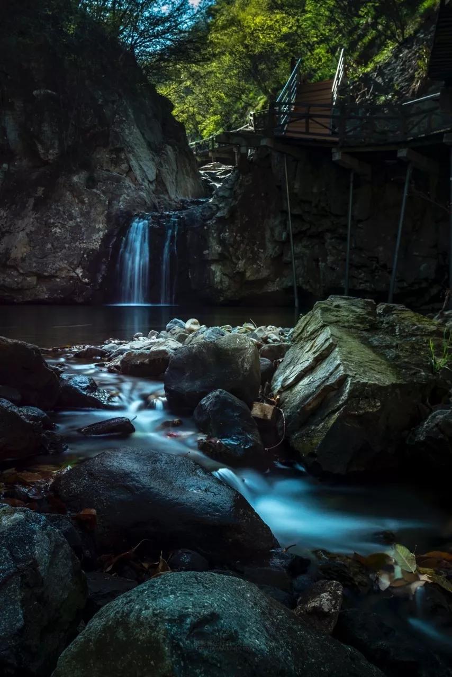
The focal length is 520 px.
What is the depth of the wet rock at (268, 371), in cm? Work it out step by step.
Edge pixels: (262, 357), (263, 385)
Real span ≈ 31.9 cm
Span in pixels = √((263 − 262)² + (385 − 357)²) = 28 px
Depth = focal length × real span ÷ span in pixels = 520 × 31.9 ÷ 28 = 592.4 cm
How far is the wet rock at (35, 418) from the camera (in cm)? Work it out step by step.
Edge pixels: (21, 407), (54, 427)
Real span ≈ 34.1 cm
Span in pixels = √((54 − 21)² + (427 − 407)²) = 39 px
Depth = focal length × real span ÷ span in pixels = 520 × 34.1 ÷ 39 = 454.7 cm
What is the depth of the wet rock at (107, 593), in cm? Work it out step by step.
Edge pixels: (87, 616), (136, 582)
Real span ≈ 26.4 cm
Span in pixels = √((136 − 87)² + (616 − 582)²) = 60 px
Depth = focal length × real span ÷ span in pixels = 520 × 26.4 ÷ 60 = 228.8 cm
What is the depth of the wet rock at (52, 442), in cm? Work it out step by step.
Edge pixels: (41, 444), (67, 444)
Real span ≈ 20.3 cm
Span in pixels = 67 − 41 = 26 px
Depth = focal length × real span ÷ span in pixels = 520 × 20.3 ÷ 26 = 406.0 cm
